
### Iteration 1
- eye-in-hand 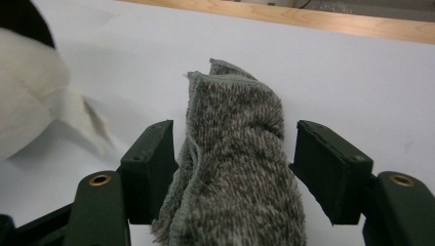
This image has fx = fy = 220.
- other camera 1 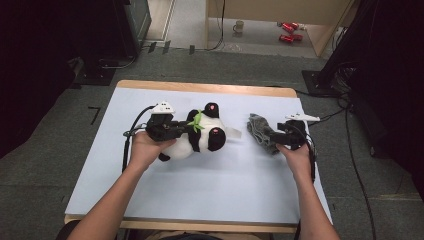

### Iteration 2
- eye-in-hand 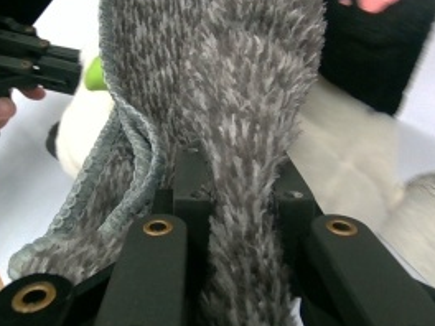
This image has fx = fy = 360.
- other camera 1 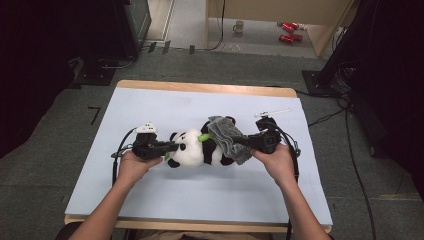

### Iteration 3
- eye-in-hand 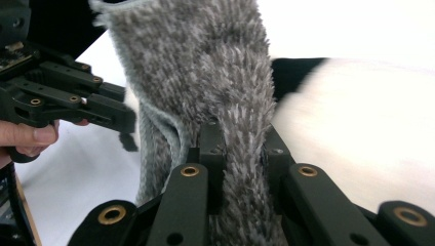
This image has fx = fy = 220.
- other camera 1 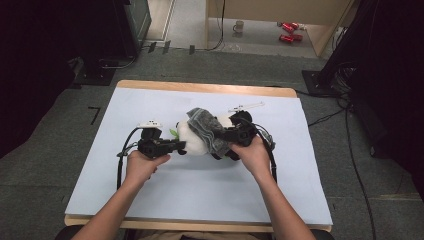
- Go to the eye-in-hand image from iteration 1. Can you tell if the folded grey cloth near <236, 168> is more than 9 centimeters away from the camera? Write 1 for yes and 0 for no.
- 1
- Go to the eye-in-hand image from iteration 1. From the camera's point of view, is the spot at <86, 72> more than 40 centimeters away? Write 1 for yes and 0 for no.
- 0
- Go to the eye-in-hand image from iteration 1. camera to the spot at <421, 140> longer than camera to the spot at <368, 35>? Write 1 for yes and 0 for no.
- 0
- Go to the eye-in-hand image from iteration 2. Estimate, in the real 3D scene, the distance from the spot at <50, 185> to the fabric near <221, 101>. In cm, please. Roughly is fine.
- Close to 31 centimeters.
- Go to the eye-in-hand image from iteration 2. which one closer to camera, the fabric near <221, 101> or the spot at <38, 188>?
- The fabric near <221, 101> is closer to the camera.
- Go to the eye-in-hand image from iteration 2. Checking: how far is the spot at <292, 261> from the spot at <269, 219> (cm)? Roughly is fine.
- Approximately 1 centimeter.
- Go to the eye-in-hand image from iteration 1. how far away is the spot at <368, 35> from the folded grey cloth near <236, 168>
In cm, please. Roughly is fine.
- Close to 27 centimeters.
